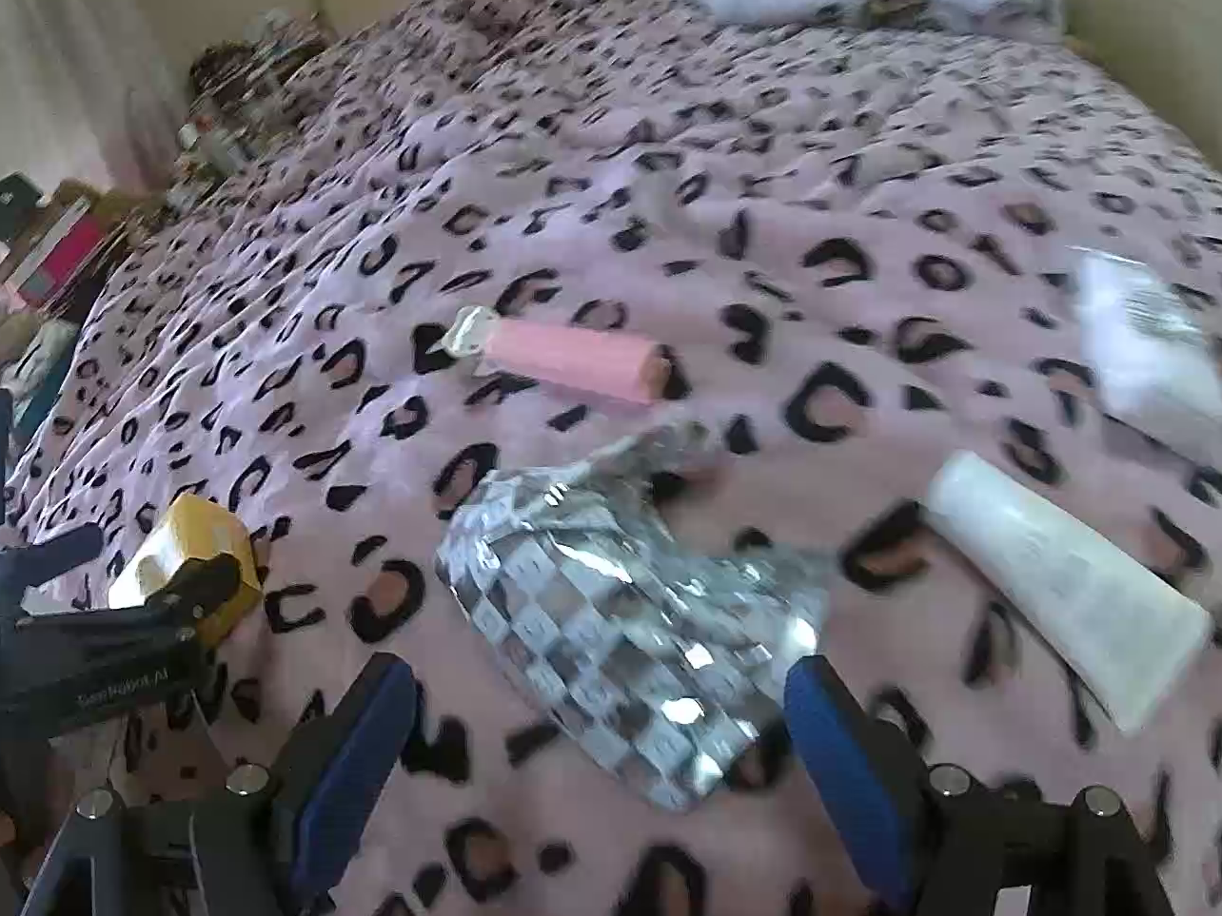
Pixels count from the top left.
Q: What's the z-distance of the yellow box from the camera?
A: 0.218m
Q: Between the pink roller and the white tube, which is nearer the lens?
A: The white tube
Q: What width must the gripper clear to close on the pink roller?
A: 0.027m
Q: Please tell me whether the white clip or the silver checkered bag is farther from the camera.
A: The white clip
